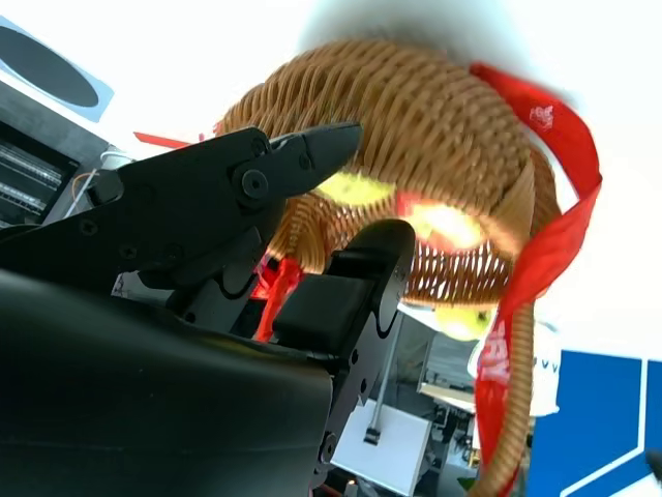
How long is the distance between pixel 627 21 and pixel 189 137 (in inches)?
13.14

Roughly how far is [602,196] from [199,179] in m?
0.286

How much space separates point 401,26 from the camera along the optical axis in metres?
0.200

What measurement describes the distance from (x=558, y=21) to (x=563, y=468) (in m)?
1.213

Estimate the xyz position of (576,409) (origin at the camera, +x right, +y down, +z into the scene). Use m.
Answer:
(0.644, 0.419, 1.070)

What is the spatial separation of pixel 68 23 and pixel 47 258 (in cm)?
29.0

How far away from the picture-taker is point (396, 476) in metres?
1.975

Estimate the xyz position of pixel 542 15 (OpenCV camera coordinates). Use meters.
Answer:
(0.090, -0.102, 0.173)

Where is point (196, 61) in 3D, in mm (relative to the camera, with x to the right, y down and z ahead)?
(-93, -128, 273)

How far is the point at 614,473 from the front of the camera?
3.238ft

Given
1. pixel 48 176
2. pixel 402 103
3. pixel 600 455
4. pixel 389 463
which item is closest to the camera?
pixel 402 103

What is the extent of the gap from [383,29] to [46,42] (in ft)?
0.870

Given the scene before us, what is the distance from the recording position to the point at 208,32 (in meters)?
0.243

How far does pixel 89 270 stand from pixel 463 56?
200 millimetres

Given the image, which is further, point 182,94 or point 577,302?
point 577,302

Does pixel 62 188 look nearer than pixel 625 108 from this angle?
No

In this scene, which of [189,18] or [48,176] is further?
[48,176]

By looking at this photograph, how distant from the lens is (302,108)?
0.159 meters

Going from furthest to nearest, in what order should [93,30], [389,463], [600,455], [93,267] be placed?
1. [389,463]
2. [600,455]
3. [93,30]
4. [93,267]

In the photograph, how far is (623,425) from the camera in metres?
1.000

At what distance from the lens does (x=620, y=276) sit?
1.234ft

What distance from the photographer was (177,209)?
7.8 cm

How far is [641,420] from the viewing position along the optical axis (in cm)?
98.1
